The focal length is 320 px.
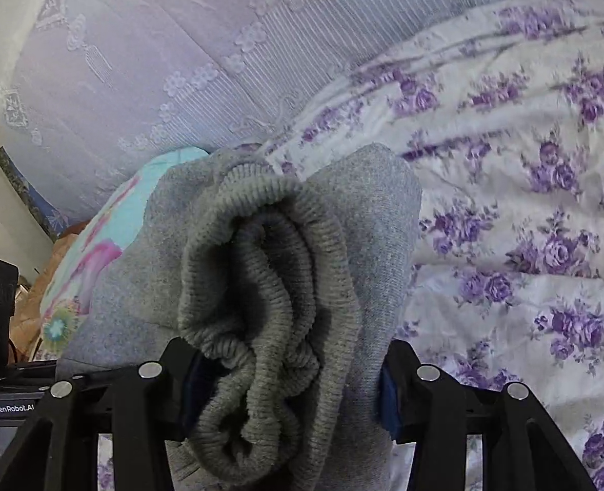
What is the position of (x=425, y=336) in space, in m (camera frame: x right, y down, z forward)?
(0.090, 0.067, 0.210)

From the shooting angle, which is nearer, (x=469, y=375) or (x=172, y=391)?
(x=172, y=391)

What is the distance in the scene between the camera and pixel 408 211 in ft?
0.362

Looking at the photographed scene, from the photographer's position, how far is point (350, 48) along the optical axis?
0.281 meters

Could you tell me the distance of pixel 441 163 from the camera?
0.226 meters

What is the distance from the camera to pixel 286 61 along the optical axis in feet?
1.101

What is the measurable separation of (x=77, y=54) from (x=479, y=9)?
666mm

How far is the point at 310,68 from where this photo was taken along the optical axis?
0.325 metres

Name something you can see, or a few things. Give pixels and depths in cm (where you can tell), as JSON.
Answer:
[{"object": "ribbed band", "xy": [269, 333]}, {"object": "pale purple lacy cover", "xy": [187, 35], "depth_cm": 35.5}]

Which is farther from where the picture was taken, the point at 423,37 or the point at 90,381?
the point at 423,37

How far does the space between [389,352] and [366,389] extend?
14 mm

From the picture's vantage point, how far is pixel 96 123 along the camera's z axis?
21.62 inches

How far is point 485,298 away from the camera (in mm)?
193

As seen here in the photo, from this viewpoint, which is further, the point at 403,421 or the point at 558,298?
the point at 558,298

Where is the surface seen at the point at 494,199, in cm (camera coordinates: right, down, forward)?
(14.9, -3.4, 21.0)

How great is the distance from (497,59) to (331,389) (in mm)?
263

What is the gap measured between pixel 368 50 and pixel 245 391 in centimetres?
31.8

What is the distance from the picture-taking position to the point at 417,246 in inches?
9.79
